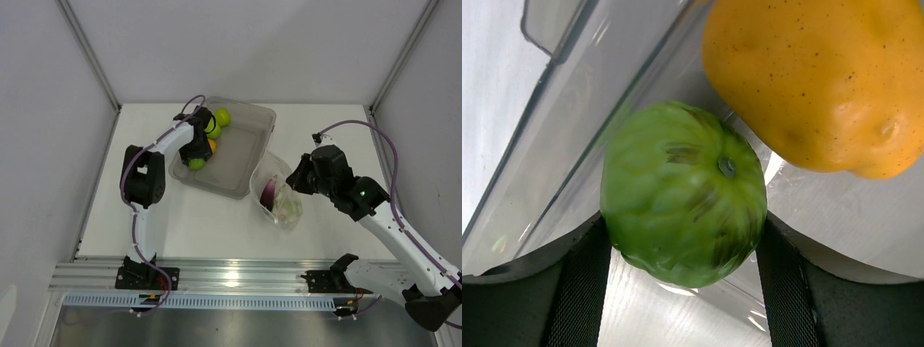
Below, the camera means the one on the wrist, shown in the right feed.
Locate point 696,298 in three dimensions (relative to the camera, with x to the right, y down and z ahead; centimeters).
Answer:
(0.2, 9.5, 22.9)

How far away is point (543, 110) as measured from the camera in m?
0.15

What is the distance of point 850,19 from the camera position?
0.08 m

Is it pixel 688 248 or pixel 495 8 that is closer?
pixel 688 248

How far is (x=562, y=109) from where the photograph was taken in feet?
0.50

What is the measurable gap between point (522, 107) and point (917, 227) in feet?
0.78

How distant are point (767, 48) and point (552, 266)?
86 millimetres

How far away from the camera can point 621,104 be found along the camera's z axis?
15.0cm

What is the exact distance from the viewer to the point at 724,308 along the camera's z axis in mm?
234

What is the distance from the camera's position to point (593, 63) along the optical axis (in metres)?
0.14

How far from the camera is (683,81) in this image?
0.14m

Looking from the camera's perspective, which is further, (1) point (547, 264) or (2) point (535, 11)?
(2) point (535, 11)

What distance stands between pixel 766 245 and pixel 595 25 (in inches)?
4.66

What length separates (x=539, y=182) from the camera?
17.7 centimetres

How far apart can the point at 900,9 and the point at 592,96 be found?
0.12 m

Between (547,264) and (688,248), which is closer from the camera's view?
(547,264)

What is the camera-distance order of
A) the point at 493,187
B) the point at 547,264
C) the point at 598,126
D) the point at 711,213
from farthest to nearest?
the point at 493,187 > the point at 598,126 > the point at 711,213 > the point at 547,264

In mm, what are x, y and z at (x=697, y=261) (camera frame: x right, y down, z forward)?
(1, 30, 105)

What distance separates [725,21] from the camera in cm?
9.7

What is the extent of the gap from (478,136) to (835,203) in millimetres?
206

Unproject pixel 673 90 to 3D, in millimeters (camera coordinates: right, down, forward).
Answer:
(-9, -40, 146)

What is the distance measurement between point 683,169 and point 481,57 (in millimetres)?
118

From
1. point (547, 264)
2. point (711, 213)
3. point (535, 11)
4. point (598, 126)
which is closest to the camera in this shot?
point (547, 264)
